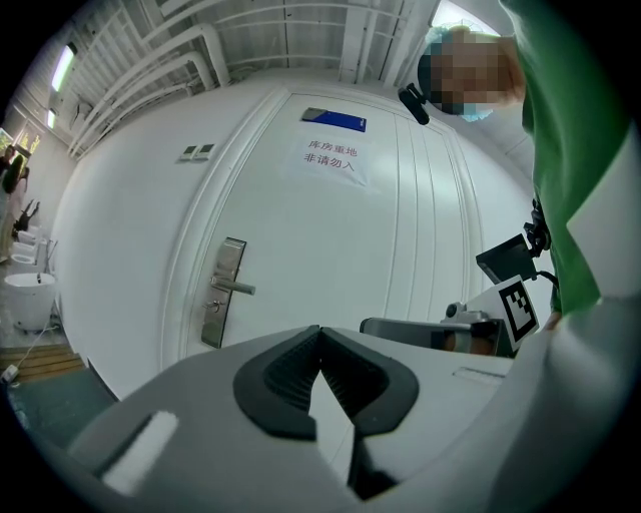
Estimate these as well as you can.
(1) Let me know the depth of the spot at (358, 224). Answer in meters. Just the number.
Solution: 0.420
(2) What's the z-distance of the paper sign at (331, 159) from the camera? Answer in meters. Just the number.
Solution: 0.461
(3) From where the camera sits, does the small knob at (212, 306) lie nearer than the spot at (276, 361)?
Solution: no
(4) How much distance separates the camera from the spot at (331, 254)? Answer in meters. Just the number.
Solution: 0.401
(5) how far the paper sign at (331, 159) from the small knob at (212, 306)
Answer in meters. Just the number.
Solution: 0.586
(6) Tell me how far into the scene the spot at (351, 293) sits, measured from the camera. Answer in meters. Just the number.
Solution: 0.383
